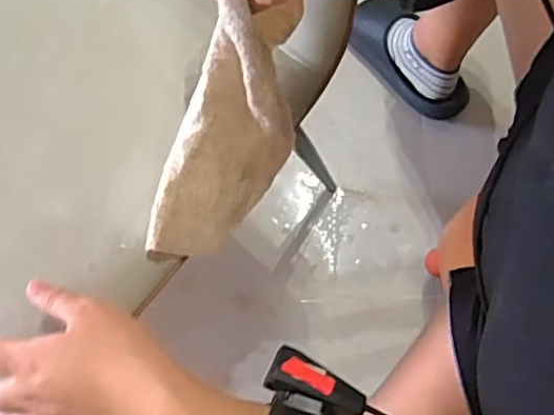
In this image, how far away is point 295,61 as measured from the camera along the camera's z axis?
0.564 meters

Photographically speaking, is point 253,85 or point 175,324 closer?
point 253,85

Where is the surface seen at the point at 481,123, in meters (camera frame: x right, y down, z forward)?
(0.344, -0.140, 1.021)

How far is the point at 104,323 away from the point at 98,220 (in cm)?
13.6

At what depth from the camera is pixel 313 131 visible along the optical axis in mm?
1021

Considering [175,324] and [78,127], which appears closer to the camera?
[78,127]

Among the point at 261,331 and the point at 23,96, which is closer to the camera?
the point at 23,96

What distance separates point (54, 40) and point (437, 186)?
0.648 metres

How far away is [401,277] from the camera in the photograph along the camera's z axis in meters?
0.970

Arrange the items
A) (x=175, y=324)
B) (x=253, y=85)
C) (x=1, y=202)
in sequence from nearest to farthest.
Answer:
(x=253, y=85) → (x=1, y=202) → (x=175, y=324)

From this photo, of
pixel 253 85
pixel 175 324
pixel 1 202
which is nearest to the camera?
pixel 253 85

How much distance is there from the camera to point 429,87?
0.995 meters

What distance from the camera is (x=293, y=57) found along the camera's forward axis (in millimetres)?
559

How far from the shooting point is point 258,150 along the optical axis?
51.6 cm

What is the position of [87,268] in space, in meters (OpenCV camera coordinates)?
(-0.152, 0.049, 0.508)

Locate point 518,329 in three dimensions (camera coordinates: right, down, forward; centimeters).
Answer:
(11.8, 5.9, 29.1)

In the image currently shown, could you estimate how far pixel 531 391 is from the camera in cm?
26.8

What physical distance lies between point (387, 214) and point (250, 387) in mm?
344

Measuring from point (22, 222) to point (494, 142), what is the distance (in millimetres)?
768

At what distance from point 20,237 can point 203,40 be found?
0.756ft

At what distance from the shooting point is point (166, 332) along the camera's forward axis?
89.2 cm

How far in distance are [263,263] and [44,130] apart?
48.7 cm

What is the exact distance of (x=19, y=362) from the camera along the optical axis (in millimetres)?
412
